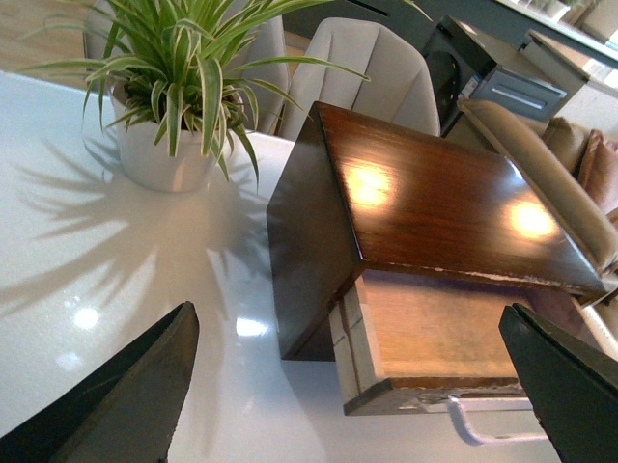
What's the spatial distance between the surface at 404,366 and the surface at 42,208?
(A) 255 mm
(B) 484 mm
(B) 484 mm
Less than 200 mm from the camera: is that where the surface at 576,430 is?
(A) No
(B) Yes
(B) Yes
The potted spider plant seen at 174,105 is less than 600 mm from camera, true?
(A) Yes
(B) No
(A) Yes
